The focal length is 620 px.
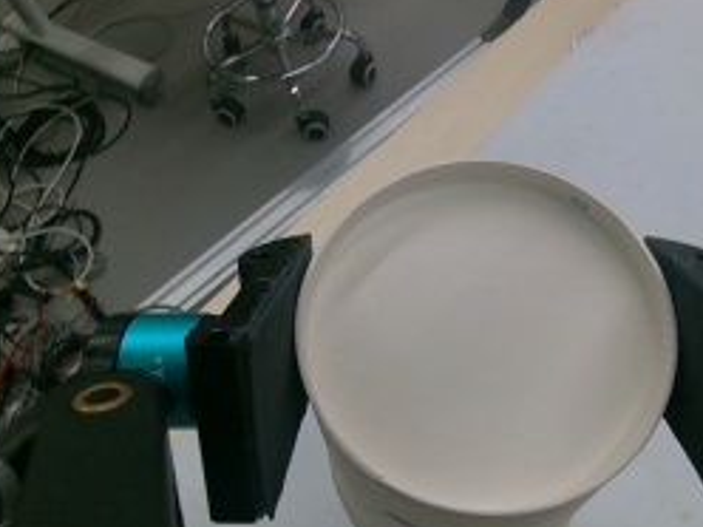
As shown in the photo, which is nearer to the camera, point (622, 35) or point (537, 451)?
point (537, 451)

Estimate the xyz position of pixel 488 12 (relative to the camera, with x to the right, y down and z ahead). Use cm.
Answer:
(34.1, -61.9, 149.7)

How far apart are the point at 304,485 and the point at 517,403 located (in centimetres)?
30.6

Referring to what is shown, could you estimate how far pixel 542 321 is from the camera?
7.8cm

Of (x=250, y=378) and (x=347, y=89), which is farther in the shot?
(x=347, y=89)

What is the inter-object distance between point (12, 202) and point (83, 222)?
0.608 feet

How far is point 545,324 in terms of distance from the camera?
0.077 metres

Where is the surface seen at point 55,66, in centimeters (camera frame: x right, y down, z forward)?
(-73.0, -49.0, 162.8)

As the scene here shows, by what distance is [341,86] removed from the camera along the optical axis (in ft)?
4.716

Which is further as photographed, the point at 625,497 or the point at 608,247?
the point at 625,497

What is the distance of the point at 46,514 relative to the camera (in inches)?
2.15

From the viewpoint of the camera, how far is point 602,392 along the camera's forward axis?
0.073 m

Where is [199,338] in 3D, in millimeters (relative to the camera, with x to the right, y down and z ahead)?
(-18, 9, 76)

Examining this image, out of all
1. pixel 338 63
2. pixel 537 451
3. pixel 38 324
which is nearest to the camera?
pixel 537 451

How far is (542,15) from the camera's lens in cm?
55.1

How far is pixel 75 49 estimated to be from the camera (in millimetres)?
1562

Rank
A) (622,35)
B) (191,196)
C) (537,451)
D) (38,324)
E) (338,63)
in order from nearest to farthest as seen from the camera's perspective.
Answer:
(537,451) < (622,35) < (38,324) < (191,196) < (338,63)

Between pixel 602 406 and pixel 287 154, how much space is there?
52.34 inches

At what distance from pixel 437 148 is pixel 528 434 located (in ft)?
1.425

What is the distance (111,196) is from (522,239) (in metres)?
1.411

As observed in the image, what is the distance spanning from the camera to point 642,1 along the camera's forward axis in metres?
0.524

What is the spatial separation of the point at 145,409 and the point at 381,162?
0.442 meters

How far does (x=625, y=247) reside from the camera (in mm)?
80
